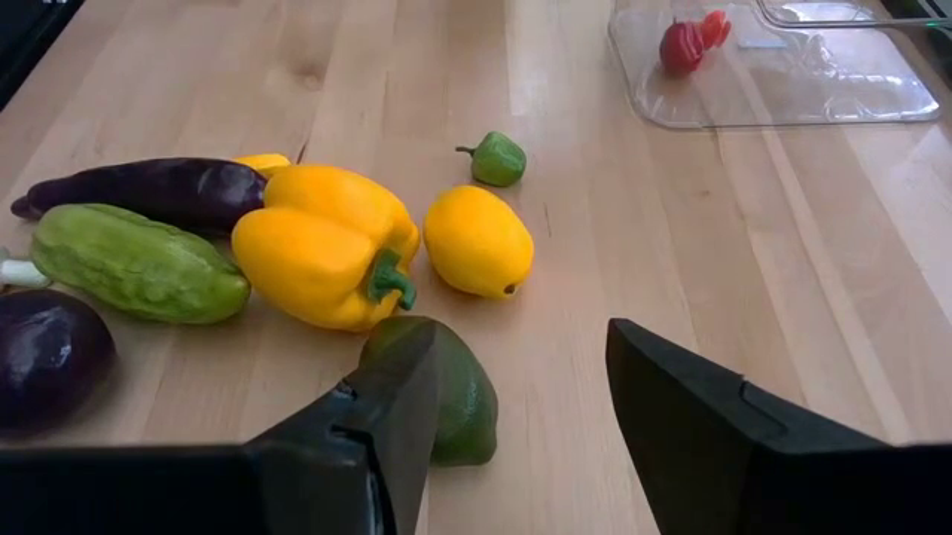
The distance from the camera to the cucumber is 23.0 cm.
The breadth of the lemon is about 6.4 cm.
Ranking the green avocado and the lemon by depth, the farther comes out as the lemon.
